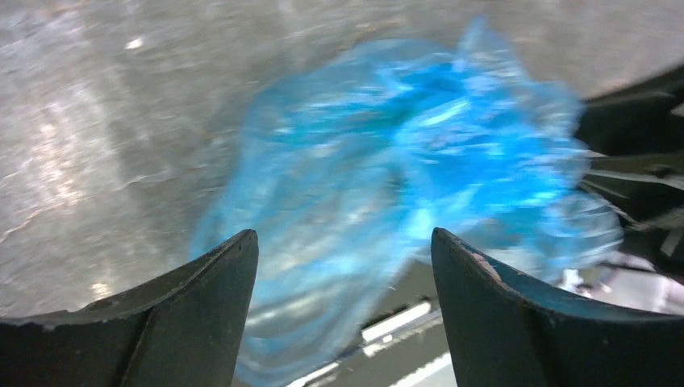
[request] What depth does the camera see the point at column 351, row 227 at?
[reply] The estimated depth of the point at column 351, row 227 from the camera is 25.0 cm.
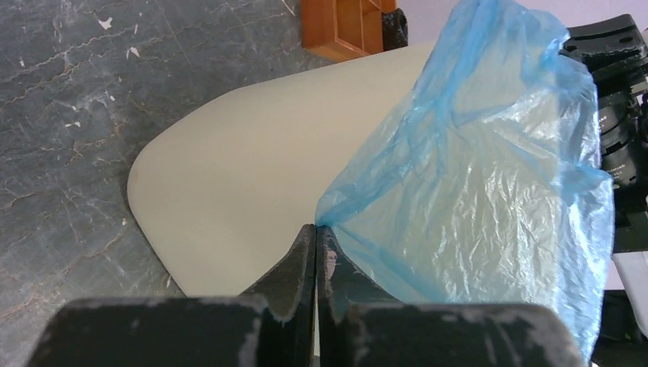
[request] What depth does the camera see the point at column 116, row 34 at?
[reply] The estimated depth of the point at column 116, row 34 from the camera is 25.3 cm.
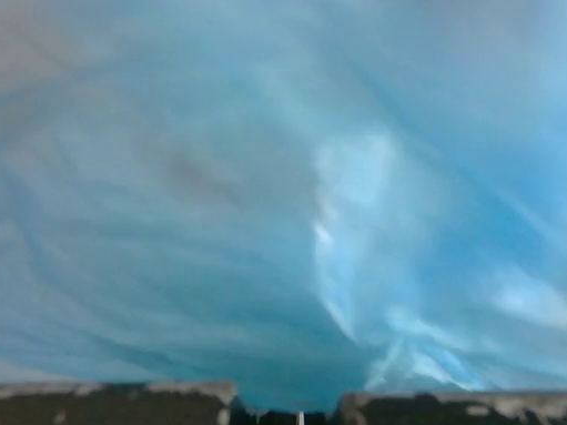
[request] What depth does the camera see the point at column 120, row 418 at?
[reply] The estimated depth of the point at column 120, row 418 from the camera is 3.2 cm.
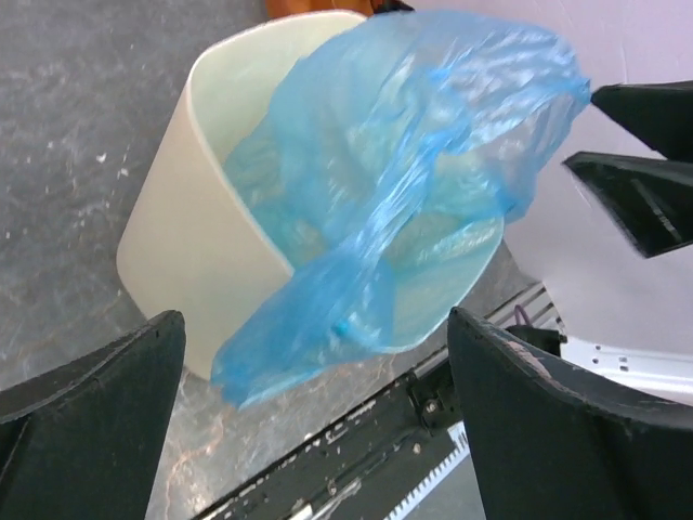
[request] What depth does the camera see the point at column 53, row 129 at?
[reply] The estimated depth of the point at column 53, row 129 from the camera is 43.6 cm.
